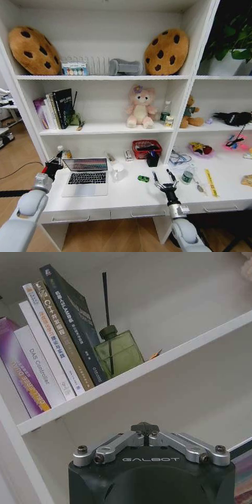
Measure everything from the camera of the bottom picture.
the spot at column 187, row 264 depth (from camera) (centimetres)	61.3
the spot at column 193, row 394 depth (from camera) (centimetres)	59.4
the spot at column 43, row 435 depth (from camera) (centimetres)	41.2
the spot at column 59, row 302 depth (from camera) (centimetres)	40.3
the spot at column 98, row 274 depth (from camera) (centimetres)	59.9
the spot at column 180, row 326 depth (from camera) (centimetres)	60.4
